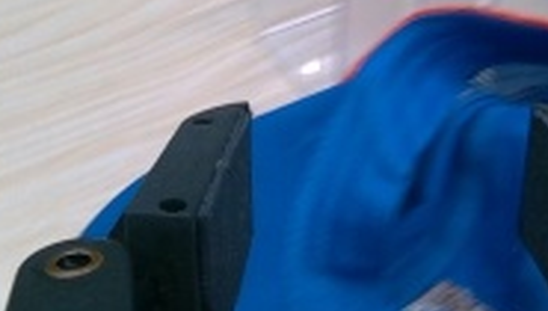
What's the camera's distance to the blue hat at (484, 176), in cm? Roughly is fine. ~20 cm
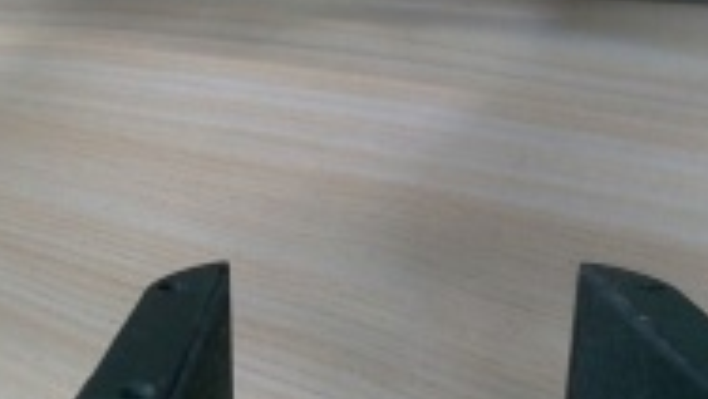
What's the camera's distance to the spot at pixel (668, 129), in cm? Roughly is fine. ~16 cm
